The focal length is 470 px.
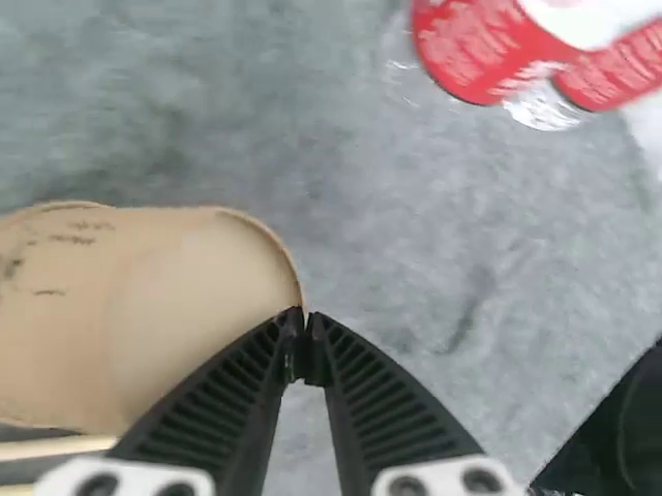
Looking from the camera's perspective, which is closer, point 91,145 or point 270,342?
point 270,342

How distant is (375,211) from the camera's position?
0.220 metres

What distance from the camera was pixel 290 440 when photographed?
0.198 m

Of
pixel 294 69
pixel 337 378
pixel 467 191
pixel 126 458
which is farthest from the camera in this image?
pixel 467 191

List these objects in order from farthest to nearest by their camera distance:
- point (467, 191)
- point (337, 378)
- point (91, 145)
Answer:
point (467, 191), point (91, 145), point (337, 378)

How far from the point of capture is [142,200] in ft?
0.606

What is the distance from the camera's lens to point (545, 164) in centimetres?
25.7

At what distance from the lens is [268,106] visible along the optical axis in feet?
0.676

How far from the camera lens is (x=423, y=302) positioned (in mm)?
225

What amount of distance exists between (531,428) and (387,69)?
0.644 feet

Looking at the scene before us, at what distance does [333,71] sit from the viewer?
0.218m

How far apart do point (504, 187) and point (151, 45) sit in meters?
0.180

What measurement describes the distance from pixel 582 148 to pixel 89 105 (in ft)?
0.822

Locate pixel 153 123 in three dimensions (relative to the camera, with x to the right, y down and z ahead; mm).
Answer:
(-76, -50, 188)

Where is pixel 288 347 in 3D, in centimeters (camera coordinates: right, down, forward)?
(-1.4, 2.5, 11.8)

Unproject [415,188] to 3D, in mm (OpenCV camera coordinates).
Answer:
(36, -29, 228)

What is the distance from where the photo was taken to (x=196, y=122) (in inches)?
7.66

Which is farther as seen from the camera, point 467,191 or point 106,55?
point 467,191

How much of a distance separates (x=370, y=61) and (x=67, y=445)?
20.5cm

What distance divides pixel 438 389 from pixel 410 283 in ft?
0.172

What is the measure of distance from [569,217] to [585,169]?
31mm

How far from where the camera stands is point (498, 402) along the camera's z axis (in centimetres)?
23.6

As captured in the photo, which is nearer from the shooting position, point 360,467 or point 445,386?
point 360,467
